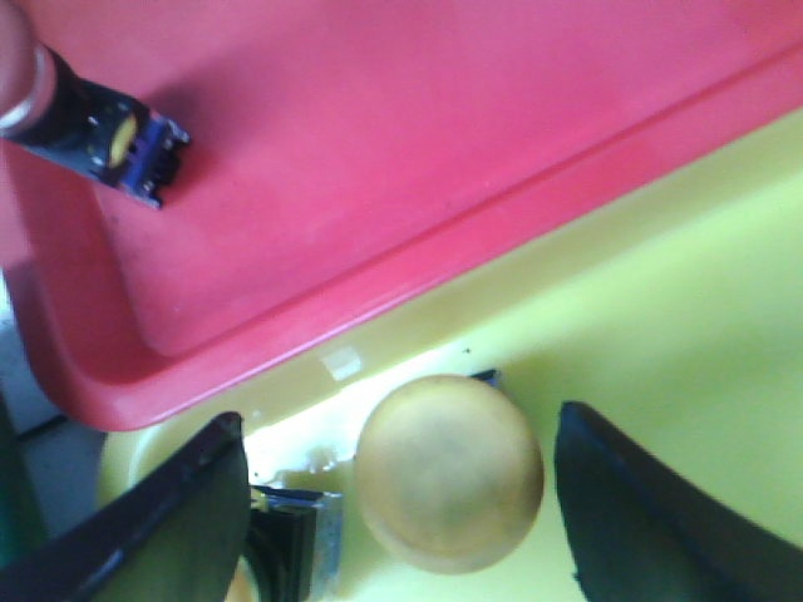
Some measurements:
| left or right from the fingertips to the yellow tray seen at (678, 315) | right |
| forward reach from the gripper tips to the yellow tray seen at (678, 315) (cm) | 8 |
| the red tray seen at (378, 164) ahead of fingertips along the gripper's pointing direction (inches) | 5 |
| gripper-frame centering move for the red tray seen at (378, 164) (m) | left by 0.01, then up by 0.04 |
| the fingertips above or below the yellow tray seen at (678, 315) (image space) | below |
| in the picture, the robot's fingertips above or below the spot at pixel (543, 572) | above |
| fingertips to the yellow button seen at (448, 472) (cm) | 1 |
